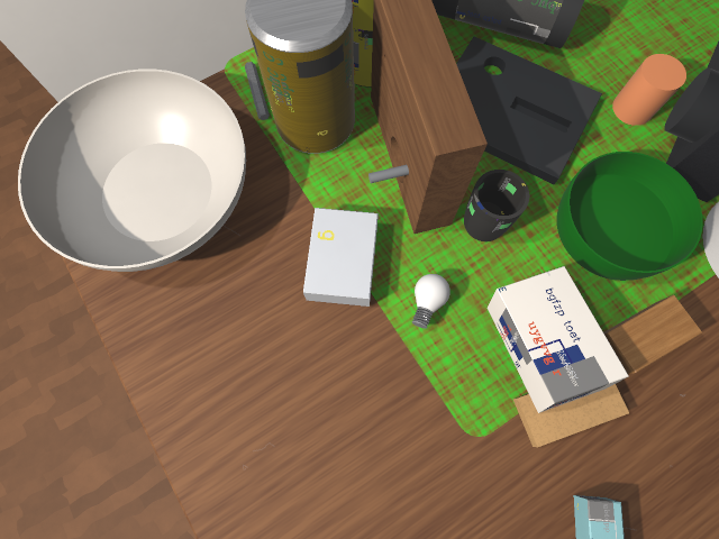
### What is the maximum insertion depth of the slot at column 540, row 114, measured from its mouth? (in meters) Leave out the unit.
0.008

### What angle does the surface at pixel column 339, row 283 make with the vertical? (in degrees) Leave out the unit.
90

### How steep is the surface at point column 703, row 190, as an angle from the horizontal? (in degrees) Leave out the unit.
90

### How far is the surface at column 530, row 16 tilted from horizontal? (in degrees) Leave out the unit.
72

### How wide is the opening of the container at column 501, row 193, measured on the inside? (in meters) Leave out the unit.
0.033

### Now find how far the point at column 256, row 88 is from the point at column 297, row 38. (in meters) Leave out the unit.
0.136

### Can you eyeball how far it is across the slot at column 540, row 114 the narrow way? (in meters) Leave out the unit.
0.012

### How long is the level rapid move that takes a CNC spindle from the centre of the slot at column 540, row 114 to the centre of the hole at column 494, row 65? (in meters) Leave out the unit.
0.059

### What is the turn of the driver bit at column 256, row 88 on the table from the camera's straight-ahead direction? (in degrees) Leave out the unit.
16

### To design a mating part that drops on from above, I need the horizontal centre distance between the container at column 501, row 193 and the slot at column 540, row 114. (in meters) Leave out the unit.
0.104

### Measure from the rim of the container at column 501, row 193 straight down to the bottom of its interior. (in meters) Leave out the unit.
0.043

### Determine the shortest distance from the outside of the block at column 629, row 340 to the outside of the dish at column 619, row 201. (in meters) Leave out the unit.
0.017

